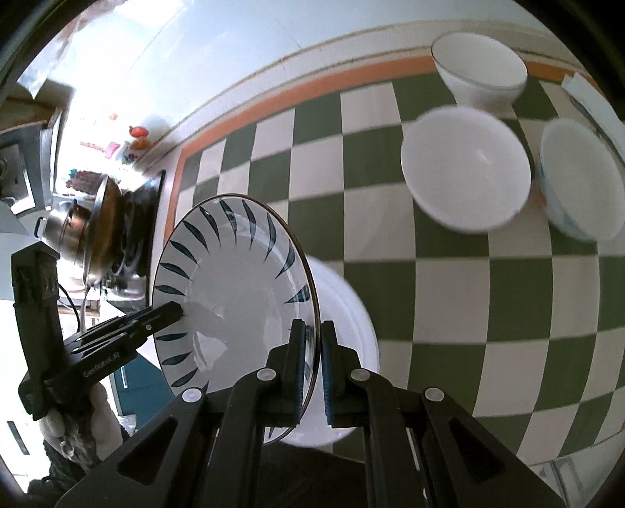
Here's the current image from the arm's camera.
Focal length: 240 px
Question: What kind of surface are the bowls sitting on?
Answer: A green and cream checkered surface

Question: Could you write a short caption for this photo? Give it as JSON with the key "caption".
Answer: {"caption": "A black gripper holds a leaf-patterned plate near white bowls on a checkered surface"}

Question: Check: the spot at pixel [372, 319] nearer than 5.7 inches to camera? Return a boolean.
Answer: false

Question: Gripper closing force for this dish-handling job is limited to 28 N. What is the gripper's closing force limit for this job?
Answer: 28 N

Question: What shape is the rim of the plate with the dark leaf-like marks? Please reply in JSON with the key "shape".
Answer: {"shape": "round"}

